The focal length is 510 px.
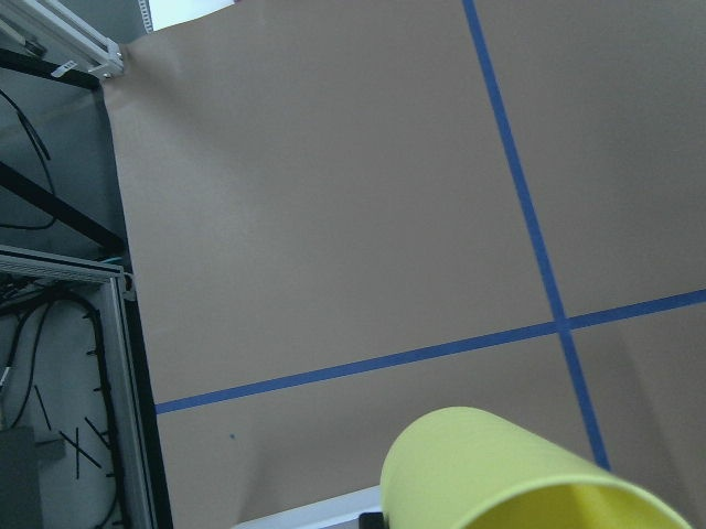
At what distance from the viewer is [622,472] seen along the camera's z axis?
1.336 feet

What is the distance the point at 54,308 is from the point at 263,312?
1.188 m

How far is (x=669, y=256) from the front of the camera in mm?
417

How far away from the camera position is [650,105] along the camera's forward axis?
1.425ft

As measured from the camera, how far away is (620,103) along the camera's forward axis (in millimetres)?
441

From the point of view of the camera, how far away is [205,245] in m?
0.525

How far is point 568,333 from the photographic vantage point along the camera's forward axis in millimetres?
430

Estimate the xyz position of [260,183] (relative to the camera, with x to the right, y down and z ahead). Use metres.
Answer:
(-0.094, -0.085, 0.519)

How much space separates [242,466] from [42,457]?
3.956ft

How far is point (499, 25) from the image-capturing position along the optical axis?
18.75 inches

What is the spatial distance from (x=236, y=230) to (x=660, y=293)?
1.266ft

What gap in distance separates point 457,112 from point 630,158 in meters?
0.153

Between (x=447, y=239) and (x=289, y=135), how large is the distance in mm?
192

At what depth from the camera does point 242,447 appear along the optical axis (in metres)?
0.489

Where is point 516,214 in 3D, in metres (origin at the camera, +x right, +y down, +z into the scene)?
(0.144, -0.047, 0.452)

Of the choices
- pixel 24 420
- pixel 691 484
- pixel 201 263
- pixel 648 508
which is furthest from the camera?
pixel 24 420

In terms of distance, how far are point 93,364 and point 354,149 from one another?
1.184m

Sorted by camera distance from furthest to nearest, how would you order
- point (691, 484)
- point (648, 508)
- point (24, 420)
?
point (24, 420)
point (691, 484)
point (648, 508)

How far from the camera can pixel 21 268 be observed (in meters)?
1.130

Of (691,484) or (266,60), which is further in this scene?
(266,60)

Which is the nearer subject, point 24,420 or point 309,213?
point 309,213

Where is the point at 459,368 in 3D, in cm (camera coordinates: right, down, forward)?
(9.3, 8.9, 44.9)

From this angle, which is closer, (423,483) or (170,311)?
(423,483)
